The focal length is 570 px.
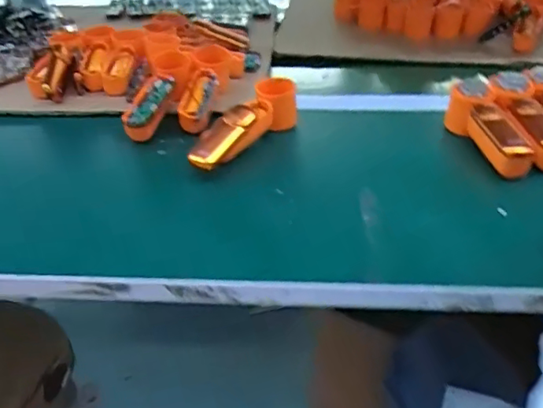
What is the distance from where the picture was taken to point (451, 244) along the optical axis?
2.300ft

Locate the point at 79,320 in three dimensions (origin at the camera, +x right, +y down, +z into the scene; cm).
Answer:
(-36.7, 22.4, 109.4)

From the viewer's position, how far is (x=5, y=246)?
0.672 meters

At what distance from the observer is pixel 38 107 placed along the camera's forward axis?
2.102 feet

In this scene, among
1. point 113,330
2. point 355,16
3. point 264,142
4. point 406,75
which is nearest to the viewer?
point 264,142

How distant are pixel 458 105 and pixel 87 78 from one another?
0.402 meters

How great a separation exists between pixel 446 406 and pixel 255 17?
2.043ft

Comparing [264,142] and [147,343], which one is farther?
[147,343]

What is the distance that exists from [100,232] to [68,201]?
0.054 meters

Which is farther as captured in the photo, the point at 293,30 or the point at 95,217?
the point at 293,30

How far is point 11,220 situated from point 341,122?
0.399m

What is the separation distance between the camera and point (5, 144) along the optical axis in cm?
62.0

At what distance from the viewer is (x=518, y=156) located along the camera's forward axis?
1.653 ft

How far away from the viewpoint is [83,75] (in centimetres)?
63.8

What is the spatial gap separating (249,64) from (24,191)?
0.997ft

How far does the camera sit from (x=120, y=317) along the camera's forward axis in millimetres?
1086

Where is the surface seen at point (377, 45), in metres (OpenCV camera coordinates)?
(0.167, -0.250, 0.900)

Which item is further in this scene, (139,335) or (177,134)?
(139,335)

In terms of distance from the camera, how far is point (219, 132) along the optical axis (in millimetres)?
537

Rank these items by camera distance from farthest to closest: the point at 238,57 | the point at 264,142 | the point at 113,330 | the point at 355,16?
the point at 113,330 → the point at 355,16 → the point at 238,57 → the point at 264,142

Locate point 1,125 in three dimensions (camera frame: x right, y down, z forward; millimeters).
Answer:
(-289, -84, 610)

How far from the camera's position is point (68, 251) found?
70.5 cm

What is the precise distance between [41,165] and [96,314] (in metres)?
0.517
